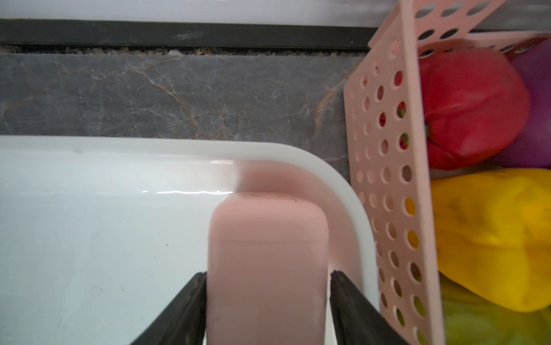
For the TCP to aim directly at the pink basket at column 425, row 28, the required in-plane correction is 8.9 centimeters to the right and 10.7 centimeters up.
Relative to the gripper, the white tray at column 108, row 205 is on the left.
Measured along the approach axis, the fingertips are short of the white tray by 5.8 centimeters.
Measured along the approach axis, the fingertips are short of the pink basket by 7.1 centimeters.
